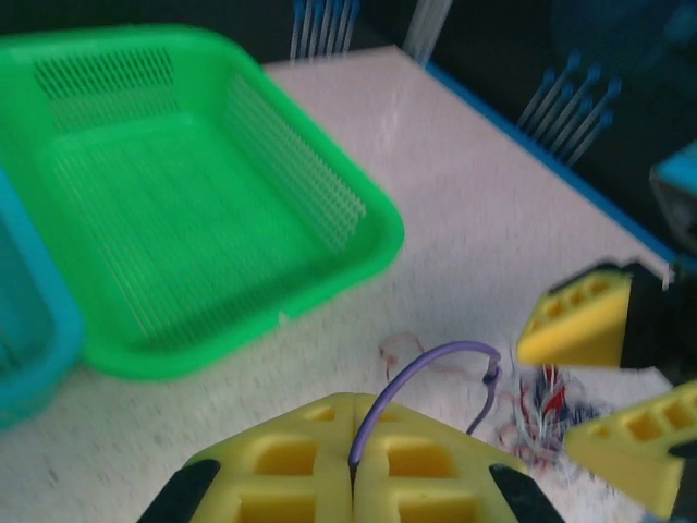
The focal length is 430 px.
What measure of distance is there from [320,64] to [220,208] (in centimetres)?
37.6

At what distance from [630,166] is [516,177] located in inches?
6.68

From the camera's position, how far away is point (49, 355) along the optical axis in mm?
218

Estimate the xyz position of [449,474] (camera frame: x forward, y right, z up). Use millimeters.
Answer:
(65, 16, -33)

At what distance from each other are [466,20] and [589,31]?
21.6cm

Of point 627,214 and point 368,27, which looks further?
point 368,27

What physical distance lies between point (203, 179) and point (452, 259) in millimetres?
295

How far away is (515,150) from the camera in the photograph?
0.68m

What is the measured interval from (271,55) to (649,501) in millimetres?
673

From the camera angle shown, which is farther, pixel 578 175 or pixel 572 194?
pixel 578 175

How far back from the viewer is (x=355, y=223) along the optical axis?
398 mm

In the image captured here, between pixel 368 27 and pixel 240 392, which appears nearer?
pixel 240 392

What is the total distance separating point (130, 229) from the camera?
0.40 metres

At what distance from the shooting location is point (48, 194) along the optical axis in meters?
0.40

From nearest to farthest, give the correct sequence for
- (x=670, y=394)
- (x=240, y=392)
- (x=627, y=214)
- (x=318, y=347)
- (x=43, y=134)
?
1. (x=670, y=394)
2. (x=240, y=392)
3. (x=318, y=347)
4. (x=43, y=134)
5. (x=627, y=214)

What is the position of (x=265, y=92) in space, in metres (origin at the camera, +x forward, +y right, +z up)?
(0.443, -0.087, 0.177)

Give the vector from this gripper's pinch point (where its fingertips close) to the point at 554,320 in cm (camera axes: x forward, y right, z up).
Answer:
(12.1, 10.3, 0.4)

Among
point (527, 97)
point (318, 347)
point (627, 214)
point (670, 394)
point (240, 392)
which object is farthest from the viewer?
point (527, 97)

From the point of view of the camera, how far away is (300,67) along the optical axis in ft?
2.21

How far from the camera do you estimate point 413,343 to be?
0.41 m

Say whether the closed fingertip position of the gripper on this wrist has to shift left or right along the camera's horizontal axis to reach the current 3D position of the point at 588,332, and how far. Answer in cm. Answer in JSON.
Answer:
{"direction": "right", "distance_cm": 12.1}

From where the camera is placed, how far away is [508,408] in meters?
0.39

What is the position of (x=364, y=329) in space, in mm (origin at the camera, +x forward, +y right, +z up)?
(403, 15, -65)

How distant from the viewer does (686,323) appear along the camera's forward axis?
0.20m

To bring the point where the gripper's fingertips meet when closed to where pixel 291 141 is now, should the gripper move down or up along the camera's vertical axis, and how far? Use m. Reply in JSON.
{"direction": "up", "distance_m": 0.156}

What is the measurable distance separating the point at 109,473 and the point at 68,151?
33.1 centimetres

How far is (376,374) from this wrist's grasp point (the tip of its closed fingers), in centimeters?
29.2
